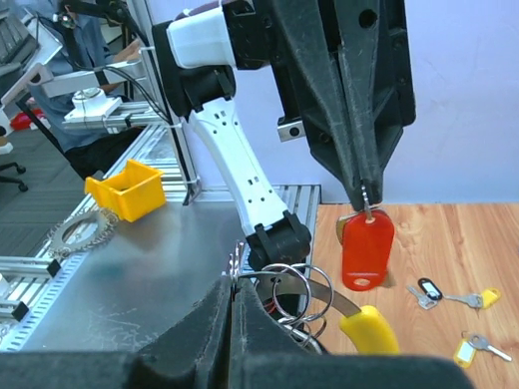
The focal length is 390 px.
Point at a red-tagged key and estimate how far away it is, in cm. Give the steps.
Position in the image: (367, 249)
Opposite edges: (341, 252), (392, 247)
Size in pixels = sqrt((392 - 341)^2 + (252 - 247)^2) = 51 px
Actual size: about 2.2 cm
Distance = focal length * actual size / size in pixels = 390 * 2.2 / 51 = 16.8 cm
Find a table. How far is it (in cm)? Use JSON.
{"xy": [454, 239], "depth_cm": 68.6}
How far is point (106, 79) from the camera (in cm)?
74.9
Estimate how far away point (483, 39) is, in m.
0.623
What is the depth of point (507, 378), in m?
0.489
